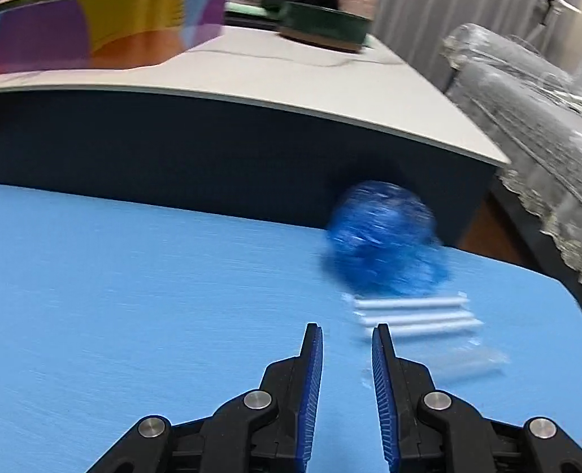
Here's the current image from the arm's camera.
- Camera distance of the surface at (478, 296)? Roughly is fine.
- ~0.25 m.
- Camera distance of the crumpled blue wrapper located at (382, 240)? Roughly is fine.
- ~0.22 m.
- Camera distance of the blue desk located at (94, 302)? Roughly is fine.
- ~0.19 m.
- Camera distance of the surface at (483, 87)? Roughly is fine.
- ~1.10 m.
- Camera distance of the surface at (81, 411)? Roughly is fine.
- ~0.14 m.
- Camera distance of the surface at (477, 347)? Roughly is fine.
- ~0.21 m.
